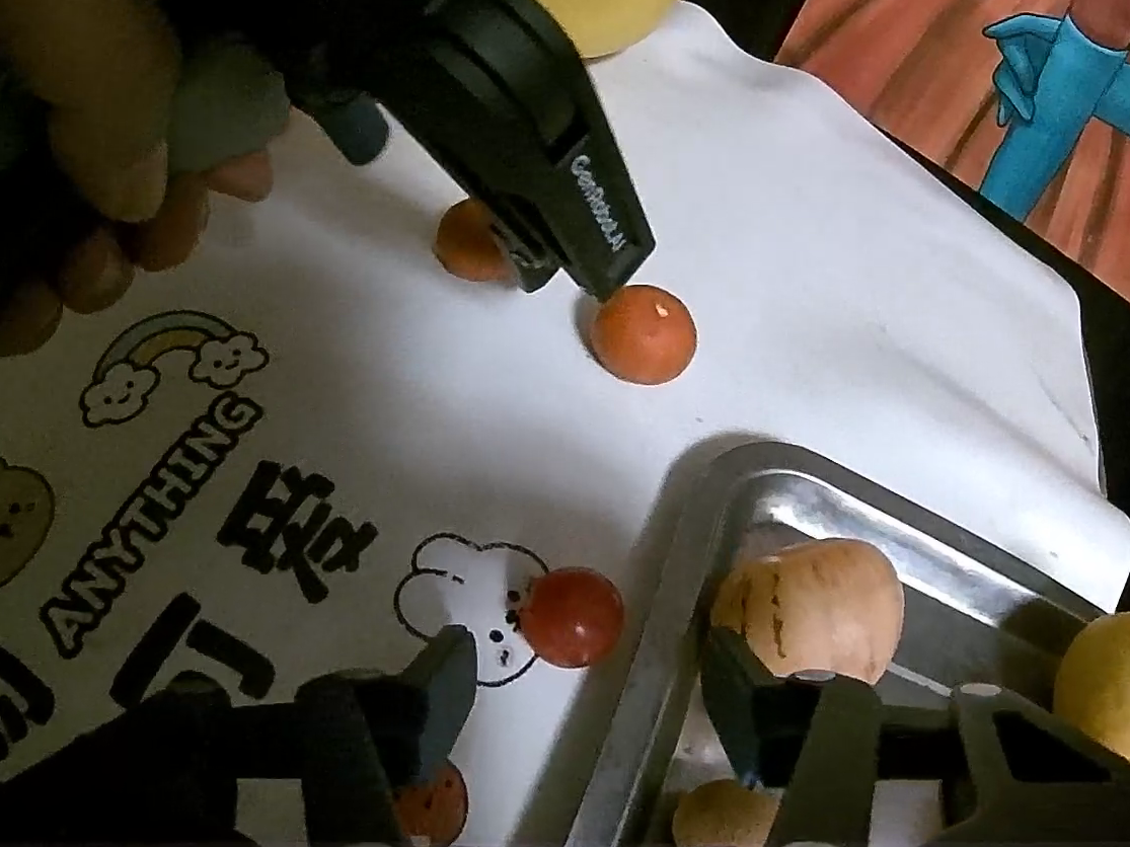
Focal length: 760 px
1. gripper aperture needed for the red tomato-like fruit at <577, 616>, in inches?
For the red tomato-like fruit at <577, 616>, the width is 1.0 in.
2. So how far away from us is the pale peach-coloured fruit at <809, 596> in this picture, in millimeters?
The pale peach-coloured fruit at <809, 596> has a depth from the camera of 166 mm.
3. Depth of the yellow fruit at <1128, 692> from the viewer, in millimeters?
The yellow fruit at <1128, 692> sits 181 mm from the camera.
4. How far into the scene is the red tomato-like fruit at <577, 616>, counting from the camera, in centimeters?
Measured from the camera, the red tomato-like fruit at <577, 616> is 17.6 cm away.
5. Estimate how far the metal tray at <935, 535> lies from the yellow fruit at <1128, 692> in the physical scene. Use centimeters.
Measured point to point, the yellow fruit at <1128, 692> and the metal tray at <935, 535> are 8.5 cm apart.
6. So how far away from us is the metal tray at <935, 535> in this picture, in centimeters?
In this image, the depth of the metal tray at <935, 535> is roughly 23.1 cm.
